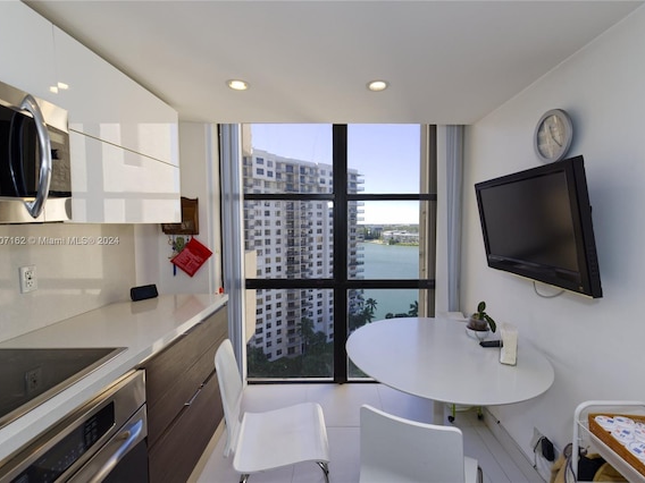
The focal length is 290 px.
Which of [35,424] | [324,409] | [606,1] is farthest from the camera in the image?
[324,409]

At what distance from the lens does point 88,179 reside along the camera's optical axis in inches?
55.4

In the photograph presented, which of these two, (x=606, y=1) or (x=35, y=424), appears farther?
(x=606, y=1)

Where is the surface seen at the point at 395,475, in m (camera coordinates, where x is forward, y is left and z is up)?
(1.11, -0.29, -0.92)

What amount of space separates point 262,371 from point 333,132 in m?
2.52

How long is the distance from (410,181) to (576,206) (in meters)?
1.68

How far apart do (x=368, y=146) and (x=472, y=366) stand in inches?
82.9

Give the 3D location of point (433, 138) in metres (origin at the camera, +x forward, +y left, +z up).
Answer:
(2.70, -1.07, 0.99)

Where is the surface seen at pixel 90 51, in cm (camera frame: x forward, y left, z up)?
(142, 109, 90)

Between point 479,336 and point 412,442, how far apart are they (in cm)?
98

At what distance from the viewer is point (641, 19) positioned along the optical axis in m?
1.10

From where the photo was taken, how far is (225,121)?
2.44 meters

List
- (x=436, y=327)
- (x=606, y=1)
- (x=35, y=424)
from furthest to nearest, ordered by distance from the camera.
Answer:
1. (x=436, y=327)
2. (x=606, y=1)
3. (x=35, y=424)

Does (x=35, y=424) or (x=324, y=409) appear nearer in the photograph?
(x=35, y=424)

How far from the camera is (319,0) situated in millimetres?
1120

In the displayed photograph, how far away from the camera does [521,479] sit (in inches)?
68.4

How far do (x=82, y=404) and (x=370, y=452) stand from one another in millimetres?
1070

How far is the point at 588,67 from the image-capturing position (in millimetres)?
1333

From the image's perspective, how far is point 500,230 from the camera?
1.82m

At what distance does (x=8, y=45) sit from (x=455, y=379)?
2.25m

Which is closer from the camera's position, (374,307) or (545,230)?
(545,230)

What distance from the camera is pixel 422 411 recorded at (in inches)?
94.3

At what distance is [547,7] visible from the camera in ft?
3.61
